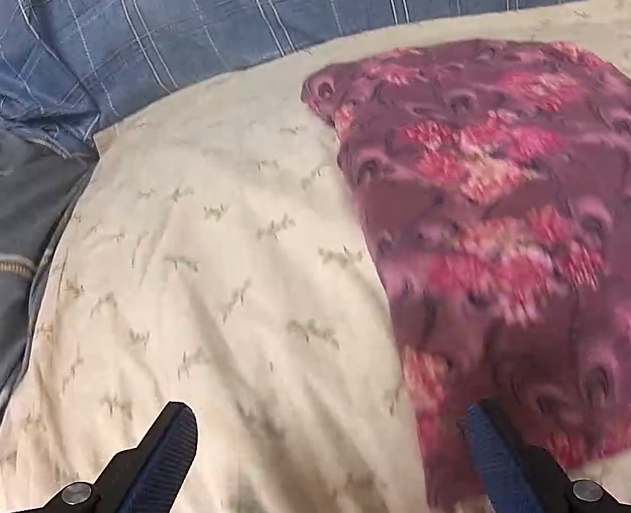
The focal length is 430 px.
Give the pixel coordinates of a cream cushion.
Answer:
(229, 303)

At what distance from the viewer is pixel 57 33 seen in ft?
1.580

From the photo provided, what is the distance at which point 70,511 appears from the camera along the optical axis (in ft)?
0.202

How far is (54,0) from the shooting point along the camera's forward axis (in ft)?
1.505

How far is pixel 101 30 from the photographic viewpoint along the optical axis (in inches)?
19.18

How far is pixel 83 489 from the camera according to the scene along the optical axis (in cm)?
6.9

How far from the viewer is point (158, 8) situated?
473 millimetres

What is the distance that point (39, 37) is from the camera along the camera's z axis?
479mm
